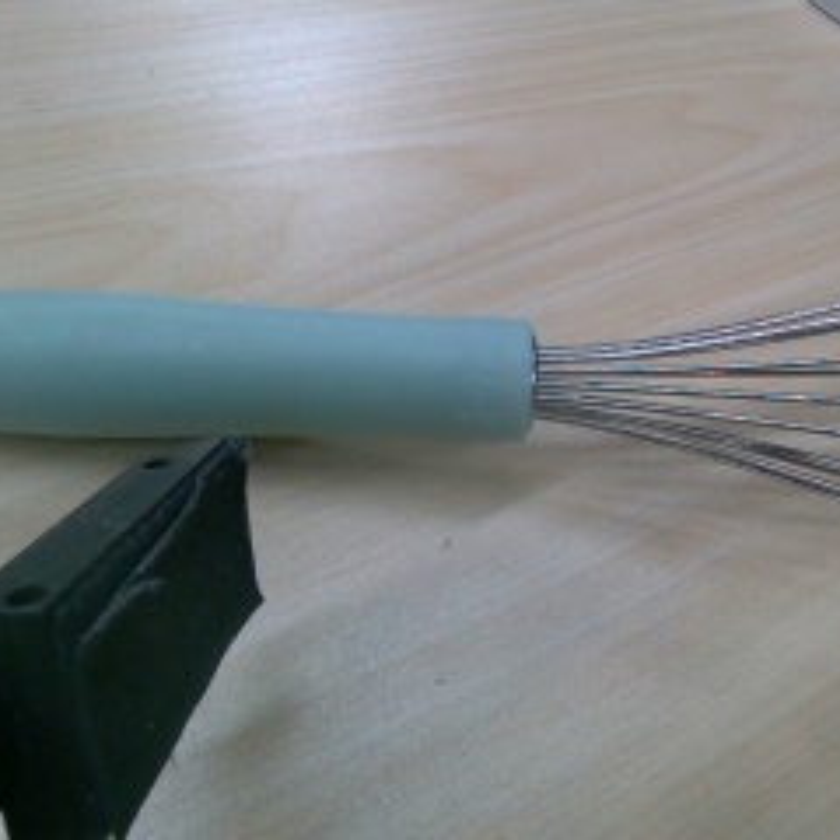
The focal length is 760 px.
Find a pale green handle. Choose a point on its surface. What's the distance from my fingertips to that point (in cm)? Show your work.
Where the fingertips would meet: at (569, 470), depth ≈ 11.4 cm
Pale green handle: at (43, 362), depth ≈ 11.8 cm
Forward = object depth - fingertip depth = 11.8 - 11.4 = 0.4 cm
Right of the fingertips ≈ -8.2 cm
Down from the fingertips ≈ -1.7 cm
Total distance = √(forward² + right² + down²) = √(0.4² + (-8.2)² + (-1.7)²) = 8.4 cm
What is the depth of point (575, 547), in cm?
14.1
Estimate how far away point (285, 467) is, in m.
0.140
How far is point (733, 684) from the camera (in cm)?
13.2
